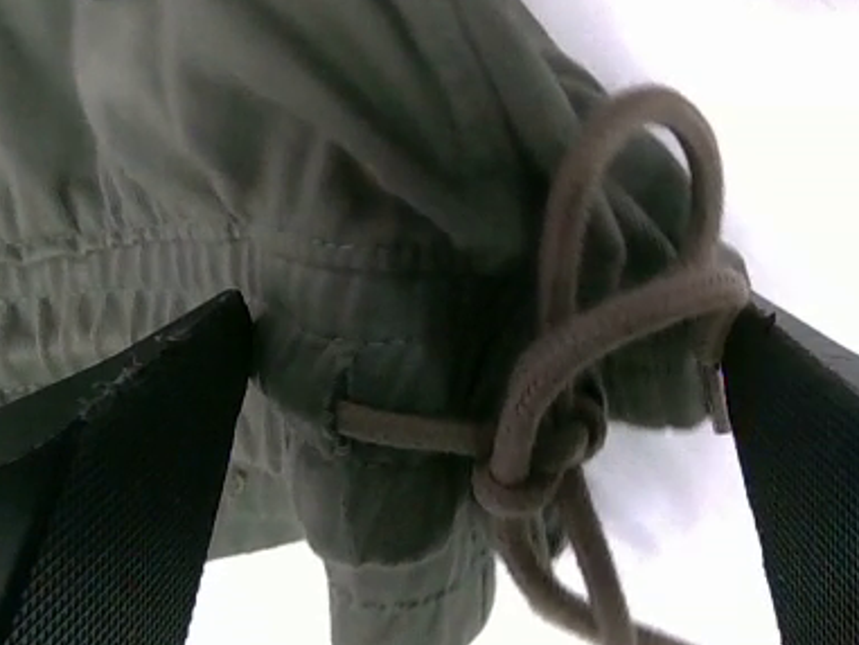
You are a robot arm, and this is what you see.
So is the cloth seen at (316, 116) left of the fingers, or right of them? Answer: left
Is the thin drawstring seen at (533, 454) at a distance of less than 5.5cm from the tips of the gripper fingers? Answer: Yes.
